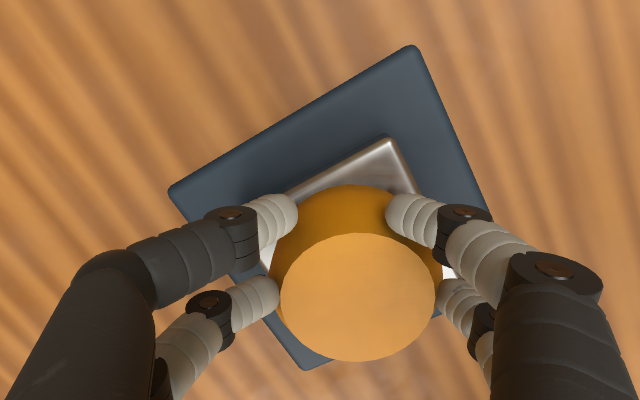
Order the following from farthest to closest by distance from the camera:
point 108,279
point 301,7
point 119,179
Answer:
point 119,179 → point 301,7 → point 108,279

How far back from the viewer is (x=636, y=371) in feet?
0.721

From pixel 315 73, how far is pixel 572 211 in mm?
155

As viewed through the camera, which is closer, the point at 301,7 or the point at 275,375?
the point at 301,7

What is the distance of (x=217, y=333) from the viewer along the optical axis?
0.373 ft

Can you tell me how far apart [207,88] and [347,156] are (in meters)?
0.076

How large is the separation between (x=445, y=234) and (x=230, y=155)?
0.375ft

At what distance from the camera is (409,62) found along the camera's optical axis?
0.510 ft

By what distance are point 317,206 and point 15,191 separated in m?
0.172

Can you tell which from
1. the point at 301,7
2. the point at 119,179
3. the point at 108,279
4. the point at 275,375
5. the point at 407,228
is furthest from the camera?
the point at 275,375

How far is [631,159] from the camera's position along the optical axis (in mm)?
172

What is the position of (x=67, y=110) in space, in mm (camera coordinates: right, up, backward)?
(-127, 45, -169)

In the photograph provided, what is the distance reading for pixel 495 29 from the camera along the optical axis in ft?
0.501

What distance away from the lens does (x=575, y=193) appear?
17.9 centimetres

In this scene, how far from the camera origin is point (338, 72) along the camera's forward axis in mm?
161

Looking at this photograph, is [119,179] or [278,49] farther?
[119,179]

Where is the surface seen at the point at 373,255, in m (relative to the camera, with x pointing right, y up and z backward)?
(0.020, -0.021, -0.129)

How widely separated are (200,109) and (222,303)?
98mm

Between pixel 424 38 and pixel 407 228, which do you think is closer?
pixel 407 228

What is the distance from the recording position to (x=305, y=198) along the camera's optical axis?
0.531ft

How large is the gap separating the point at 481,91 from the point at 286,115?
0.312ft

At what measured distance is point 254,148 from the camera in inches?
6.73

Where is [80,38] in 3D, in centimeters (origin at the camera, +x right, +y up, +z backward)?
(-11.2, 7.5, -15.8)
